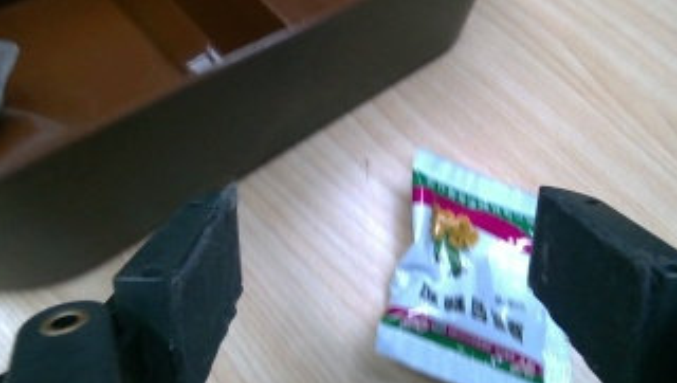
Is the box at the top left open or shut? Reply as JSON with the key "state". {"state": "open"}
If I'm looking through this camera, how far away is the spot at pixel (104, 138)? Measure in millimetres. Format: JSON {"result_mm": 108}
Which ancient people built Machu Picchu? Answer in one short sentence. Machu Picchu was built by the Inca.
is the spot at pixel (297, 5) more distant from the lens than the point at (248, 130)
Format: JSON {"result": true}
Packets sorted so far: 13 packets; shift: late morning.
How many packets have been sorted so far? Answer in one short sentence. So far, 13 packets have been sorted.
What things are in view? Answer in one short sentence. In view are a small printed packet, part of a dark box with a brown inside, a wooden surface and the dark gripper fingers.
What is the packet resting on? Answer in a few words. On a light wooden surface.
